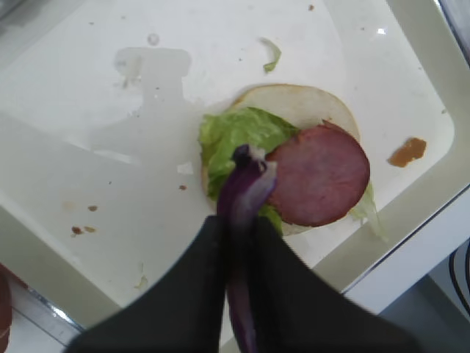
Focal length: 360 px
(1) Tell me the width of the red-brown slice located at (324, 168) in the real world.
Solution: about 5.5 cm
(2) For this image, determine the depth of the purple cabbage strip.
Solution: about 11.1 cm
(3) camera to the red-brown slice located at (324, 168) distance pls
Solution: about 19.2 cm
